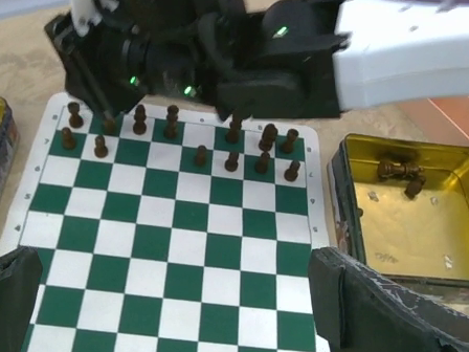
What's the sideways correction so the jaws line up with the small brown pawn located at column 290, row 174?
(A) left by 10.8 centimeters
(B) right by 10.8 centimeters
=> B
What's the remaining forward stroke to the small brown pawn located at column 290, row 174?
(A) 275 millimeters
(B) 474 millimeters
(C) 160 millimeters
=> A
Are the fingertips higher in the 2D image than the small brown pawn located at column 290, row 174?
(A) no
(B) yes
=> A
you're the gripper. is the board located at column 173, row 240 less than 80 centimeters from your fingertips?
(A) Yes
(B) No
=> A
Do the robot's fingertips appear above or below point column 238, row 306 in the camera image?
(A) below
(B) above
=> B
